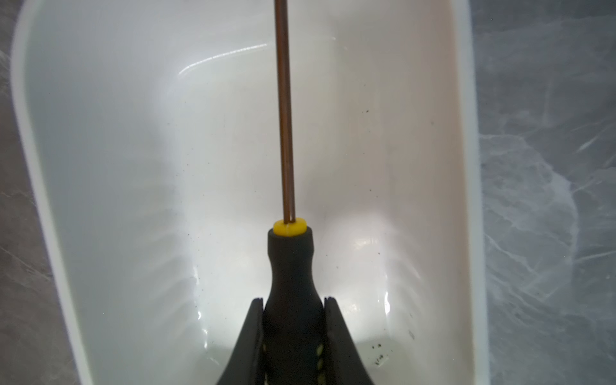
How far off is the point at (x=363, y=100) from whoever took this picture, in centimeters? Digits only. Answer: 13.1
Is the gap between the camera and the point at (x=175, y=57) smaller than 26 cm? Return a boolean. Answer: true
How much more distant from the viewpoint is the point at (x=335, y=134) than the point at (x=68, y=118), in centimeters? Digits only. Answer: 4.2
Distance from the point at (x=128, y=301) to the point at (x=538, y=98), in centimeters? Digits only. Answer: 24.8
